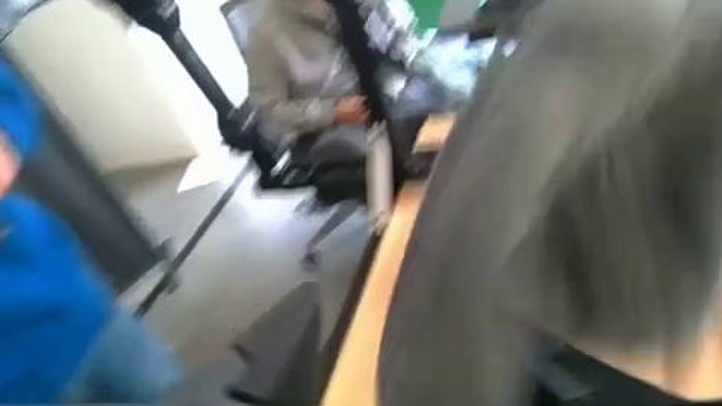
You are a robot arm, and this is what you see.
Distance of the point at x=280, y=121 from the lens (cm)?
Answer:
154.3 cm.
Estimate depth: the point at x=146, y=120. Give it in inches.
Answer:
123.3 in.
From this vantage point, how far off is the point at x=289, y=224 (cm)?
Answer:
225.1 cm.
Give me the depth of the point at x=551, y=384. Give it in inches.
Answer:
2.5 in.
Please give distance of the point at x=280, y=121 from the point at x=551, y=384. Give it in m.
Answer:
1.532 m.
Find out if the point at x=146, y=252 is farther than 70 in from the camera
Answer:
Yep.
